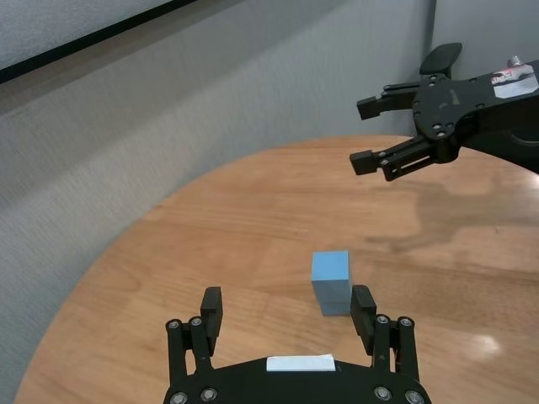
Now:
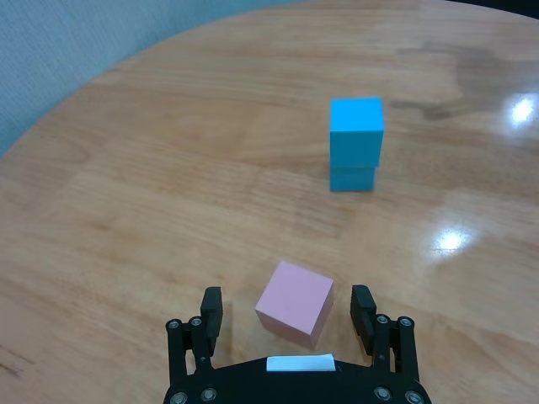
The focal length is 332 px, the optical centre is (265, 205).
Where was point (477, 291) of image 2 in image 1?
out of view
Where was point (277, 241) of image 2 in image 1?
hidden
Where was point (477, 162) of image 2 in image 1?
[438, 288]
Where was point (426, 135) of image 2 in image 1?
[398, 263]
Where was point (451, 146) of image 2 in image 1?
[417, 272]
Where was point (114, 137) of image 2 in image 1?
[158, 268]
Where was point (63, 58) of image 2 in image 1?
[122, 204]
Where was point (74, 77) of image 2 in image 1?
[129, 215]
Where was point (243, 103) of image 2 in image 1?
[257, 236]
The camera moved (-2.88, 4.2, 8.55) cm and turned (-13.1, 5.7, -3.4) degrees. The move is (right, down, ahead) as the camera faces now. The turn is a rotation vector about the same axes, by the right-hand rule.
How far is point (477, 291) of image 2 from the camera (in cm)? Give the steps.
Match in image 1: out of view, so can't triangulate
Depth ≈ 18.0 cm
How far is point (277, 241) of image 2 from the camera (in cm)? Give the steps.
Match in image 1: hidden, so can't triangulate
Depth ≈ 22.0 cm
